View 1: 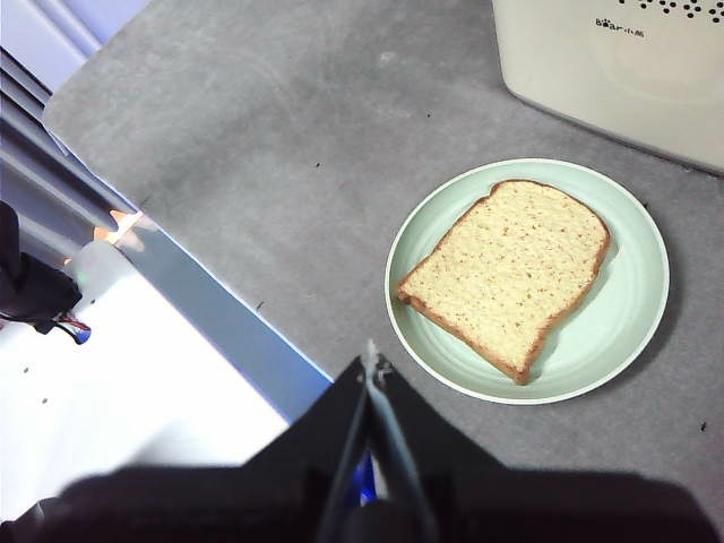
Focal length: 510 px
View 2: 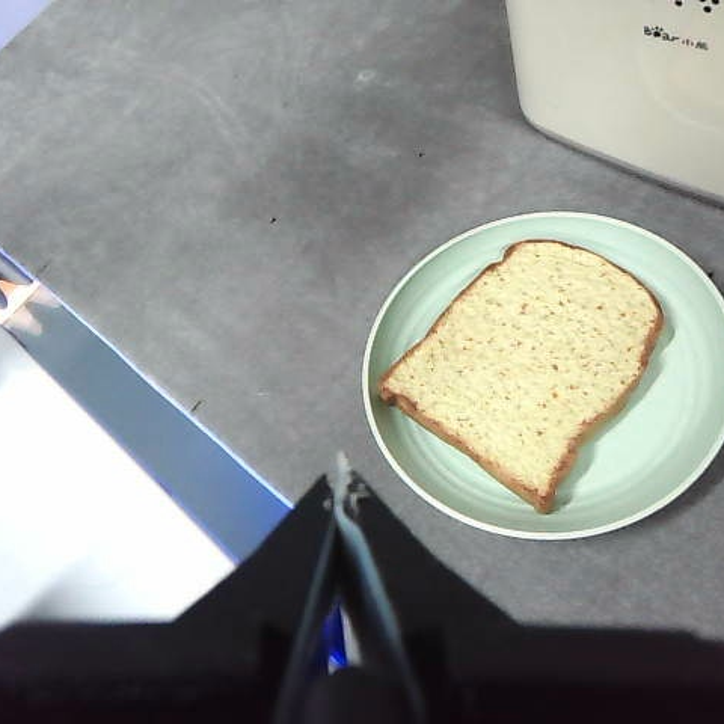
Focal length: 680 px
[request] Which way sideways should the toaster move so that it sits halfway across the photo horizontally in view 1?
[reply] left
